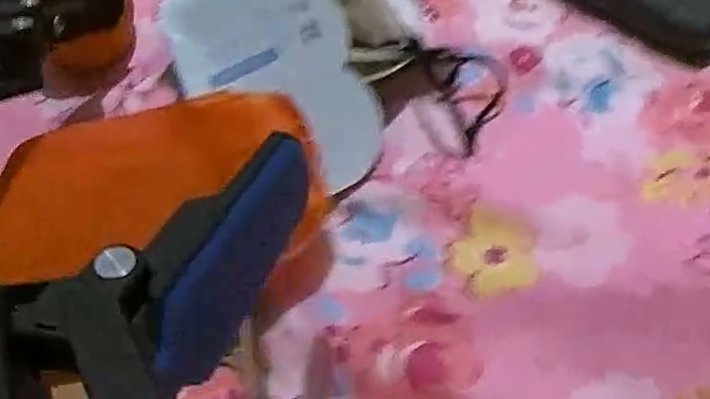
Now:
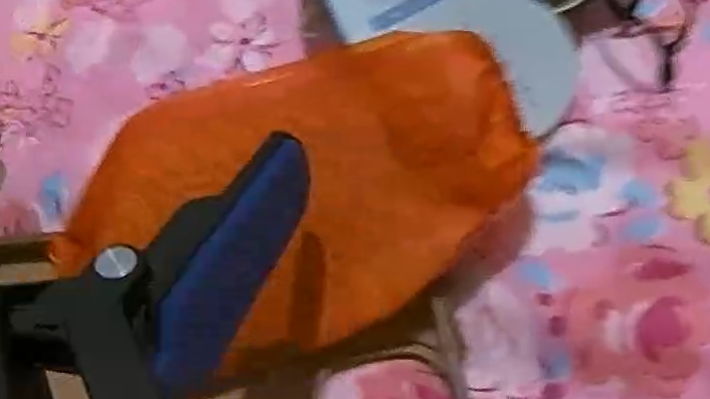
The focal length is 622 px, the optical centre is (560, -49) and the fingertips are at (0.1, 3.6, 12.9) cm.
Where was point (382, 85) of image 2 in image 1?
[210, 136]
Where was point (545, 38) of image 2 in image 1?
[353, 104]
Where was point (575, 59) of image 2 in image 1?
[383, 123]
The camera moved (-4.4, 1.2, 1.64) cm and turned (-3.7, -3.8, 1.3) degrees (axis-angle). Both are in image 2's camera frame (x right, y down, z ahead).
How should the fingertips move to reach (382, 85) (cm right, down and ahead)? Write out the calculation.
Same point in image 1: (210, 136)
Lens distortion: too large to triangulate
Depth ~ 13.5 cm
Right of the camera ~ -4.0 cm
Down from the camera ~ 3.1 cm
Offset = (right, down, depth) - fingertips = (-4.0, 3.1, 13.5) - (0.1, 3.6, 12.9) = (-4.1, -0.5, 0.6) cm
Between the fingers? maybe
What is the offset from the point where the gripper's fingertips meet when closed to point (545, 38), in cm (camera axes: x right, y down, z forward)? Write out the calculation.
Same point in image 1: (353, 104)
Lens distortion: too large to triangulate
Depth ~ 15.9 cm
Right of the camera = (x - centre x) * depth / focal length = (545 - 560) * 15.9 / 622 = -0.4 cm
Down from the camera = (y - centre y) * depth / focal length = (38 - (-49)) * 15.9 / 622 = 2.2 cm
Offset = (right, down, depth) - fingertips = (-0.4, 2.2, 15.9) - (0.1, 3.6, 12.9) = (-0.5, -1.4, 3.0) cm
Between the fingers? no
